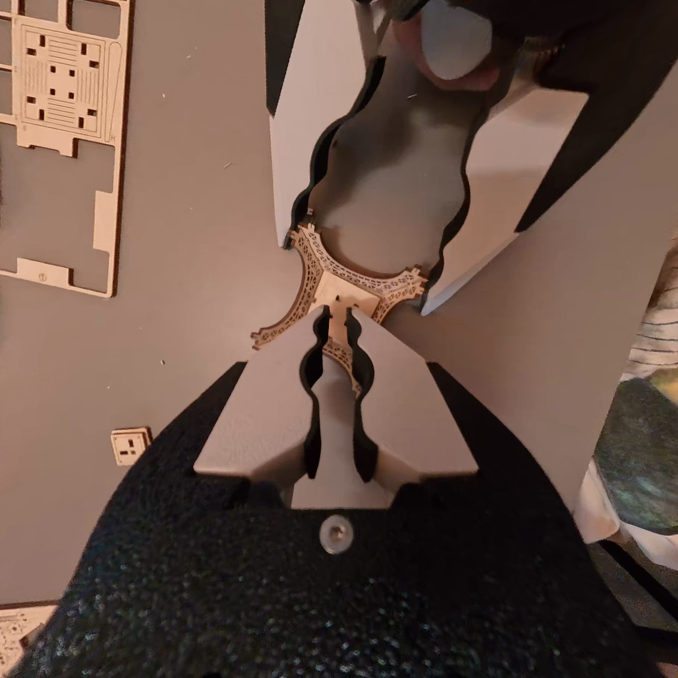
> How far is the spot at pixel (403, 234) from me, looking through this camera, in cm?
Its depth is about 16.2cm.
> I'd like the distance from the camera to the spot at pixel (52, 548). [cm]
The spot at pixel (52, 548) sits about 21.7cm away.
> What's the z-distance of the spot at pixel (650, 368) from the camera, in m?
The spot at pixel (650, 368) sits about 0.169m away.
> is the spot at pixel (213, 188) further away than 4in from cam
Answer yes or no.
Yes
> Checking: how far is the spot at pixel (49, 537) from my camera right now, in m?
Roughly 0.215m from the viewpoint.
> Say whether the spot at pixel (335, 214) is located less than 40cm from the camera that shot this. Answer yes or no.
Yes
